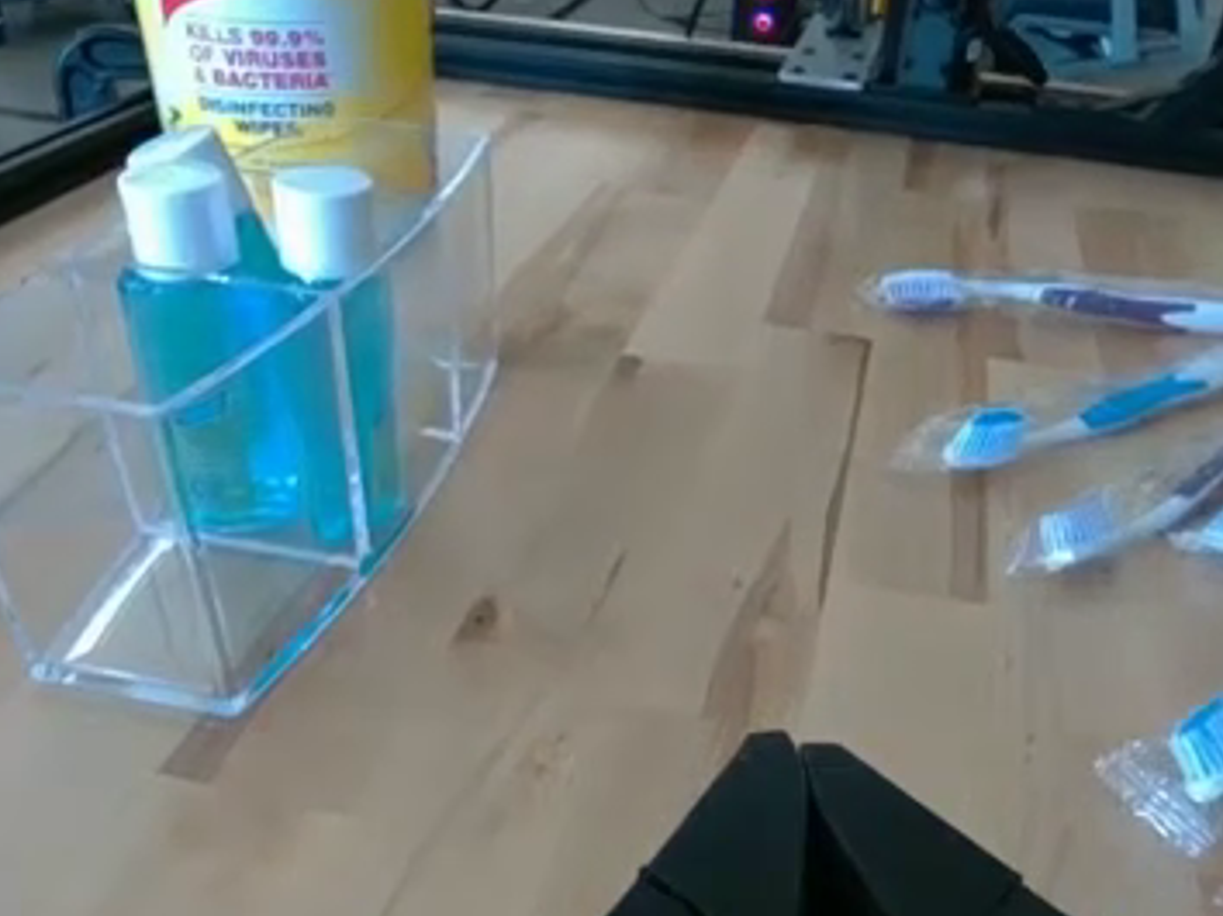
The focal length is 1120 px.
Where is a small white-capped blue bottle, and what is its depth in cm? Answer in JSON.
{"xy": [319, 195], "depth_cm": 24.9}
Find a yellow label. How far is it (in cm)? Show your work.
Pixel: (288, 39)
Opposite edges: (153, 74), (430, 74)
Apparent span = 430 - 153 = 277 px
Real span ≈ 10.0 cm
Distance from the camera = focal length * real span / apparent span = 1120 * 10.0 / 277 = 40.4 cm
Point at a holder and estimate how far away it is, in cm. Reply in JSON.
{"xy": [136, 534], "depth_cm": 29.8}
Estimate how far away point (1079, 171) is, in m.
0.615
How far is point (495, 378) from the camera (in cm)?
38.4
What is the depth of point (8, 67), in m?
3.419
